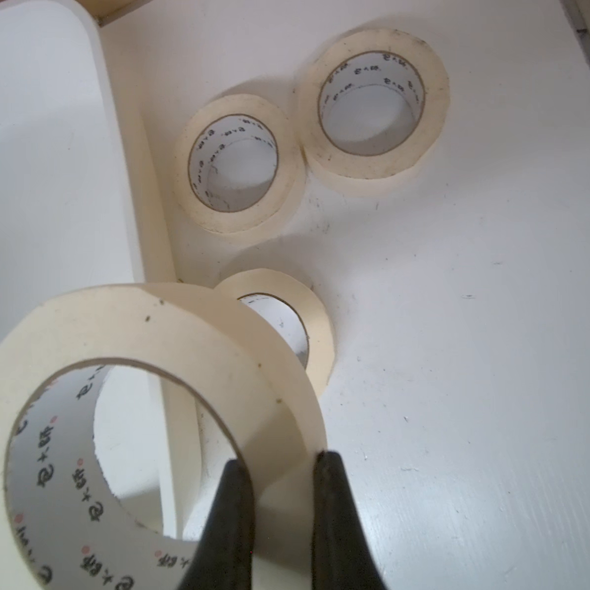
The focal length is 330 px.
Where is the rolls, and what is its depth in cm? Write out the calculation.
Position in the image: (235, 109)
Opposite edges: (202, 228), (278, 108)
Apparent size = sqrt((278 - 202)^2 + (228 - 108)^2) = 142 px
Actual size ≈ 11.2 cm
Depth = focal length * actual size / apparent size = 330 * 11.2 / 142 = 26.0 cm
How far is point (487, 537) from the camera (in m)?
0.249
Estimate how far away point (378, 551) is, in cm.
26.2
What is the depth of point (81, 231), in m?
0.342
